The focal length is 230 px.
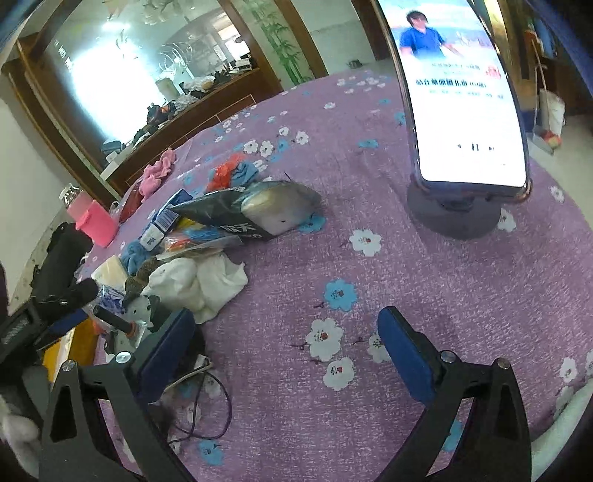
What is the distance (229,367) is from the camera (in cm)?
13.5

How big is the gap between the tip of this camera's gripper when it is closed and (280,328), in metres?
0.021

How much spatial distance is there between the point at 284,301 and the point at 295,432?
0.086 metres

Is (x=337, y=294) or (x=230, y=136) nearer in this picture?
(x=337, y=294)

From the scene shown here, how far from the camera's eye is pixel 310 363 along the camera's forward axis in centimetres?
11.7

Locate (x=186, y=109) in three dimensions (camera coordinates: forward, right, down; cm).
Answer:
(89.0, -47.8, -65.4)

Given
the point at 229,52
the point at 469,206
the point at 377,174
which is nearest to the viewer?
the point at 469,206

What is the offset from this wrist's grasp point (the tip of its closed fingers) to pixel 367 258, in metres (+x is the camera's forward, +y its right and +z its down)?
(0.013, 0.052, -0.027)

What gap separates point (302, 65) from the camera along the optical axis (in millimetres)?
926

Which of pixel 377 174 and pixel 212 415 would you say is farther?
pixel 377 174

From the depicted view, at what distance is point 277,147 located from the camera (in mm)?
298

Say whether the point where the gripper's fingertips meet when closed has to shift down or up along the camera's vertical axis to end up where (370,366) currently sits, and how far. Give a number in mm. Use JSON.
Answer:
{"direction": "down", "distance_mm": 28}

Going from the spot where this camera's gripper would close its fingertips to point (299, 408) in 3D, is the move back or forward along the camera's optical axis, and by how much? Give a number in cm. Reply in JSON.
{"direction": "back", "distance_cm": 2.7}

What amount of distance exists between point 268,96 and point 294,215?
1.039 m

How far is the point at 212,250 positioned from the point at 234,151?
247 mm

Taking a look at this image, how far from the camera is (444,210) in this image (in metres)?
0.135

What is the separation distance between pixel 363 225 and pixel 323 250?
0.113 ft

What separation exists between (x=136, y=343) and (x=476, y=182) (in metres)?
0.213

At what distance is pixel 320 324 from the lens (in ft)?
0.427

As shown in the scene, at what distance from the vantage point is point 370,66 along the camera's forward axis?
9.075 ft

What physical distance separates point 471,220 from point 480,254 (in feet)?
0.095

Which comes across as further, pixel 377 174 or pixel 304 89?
pixel 304 89

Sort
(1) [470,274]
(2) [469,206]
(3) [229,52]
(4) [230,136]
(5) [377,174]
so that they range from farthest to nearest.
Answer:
1. (3) [229,52]
2. (4) [230,136]
3. (5) [377,174]
4. (2) [469,206]
5. (1) [470,274]

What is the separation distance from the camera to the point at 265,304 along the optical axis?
6.11 inches

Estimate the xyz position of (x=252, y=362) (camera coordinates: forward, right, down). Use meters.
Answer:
(0.132, -0.021, 0.075)

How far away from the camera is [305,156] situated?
0.824 ft

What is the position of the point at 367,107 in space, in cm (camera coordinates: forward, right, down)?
(27.7, 12.1, -20.1)
